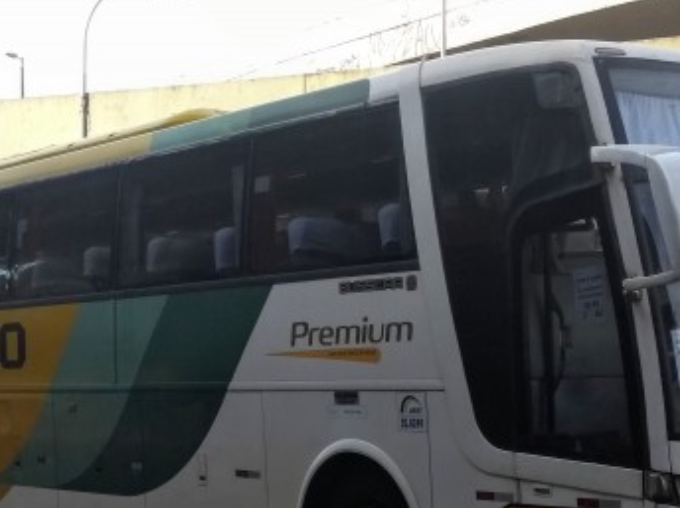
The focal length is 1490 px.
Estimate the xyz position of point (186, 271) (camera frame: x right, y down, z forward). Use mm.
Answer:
(-1057, 124, 10342)

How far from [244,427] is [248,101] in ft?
60.9

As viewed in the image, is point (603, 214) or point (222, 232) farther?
point (222, 232)

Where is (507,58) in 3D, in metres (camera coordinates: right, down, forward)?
(0.90, -1.06, 8.11)

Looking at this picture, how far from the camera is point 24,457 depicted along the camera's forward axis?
12279mm

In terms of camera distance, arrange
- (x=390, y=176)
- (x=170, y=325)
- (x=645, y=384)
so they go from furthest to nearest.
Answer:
(x=170, y=325), (x=390, y=176), (x=645, y=384)

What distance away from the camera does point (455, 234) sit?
27.1ft

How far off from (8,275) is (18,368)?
2.59 ft

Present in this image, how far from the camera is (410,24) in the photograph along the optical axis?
127 feet

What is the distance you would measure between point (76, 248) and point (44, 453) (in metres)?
1.72

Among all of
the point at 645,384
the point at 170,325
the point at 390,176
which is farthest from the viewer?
the point at 170,325

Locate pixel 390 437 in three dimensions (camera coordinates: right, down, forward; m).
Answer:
(0.29, 1.07, 8.64)

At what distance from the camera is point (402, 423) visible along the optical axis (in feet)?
28.1

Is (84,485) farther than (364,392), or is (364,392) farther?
(84,485)

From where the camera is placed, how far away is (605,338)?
7378mm

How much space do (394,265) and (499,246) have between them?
858mm

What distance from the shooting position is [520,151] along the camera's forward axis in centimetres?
793

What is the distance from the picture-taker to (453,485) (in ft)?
26.8

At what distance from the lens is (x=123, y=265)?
1102 centimetres

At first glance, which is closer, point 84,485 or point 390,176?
point 390,176

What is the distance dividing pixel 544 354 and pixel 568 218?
72cm

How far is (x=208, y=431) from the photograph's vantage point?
400 inches

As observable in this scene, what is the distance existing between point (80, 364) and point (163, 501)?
1.48m
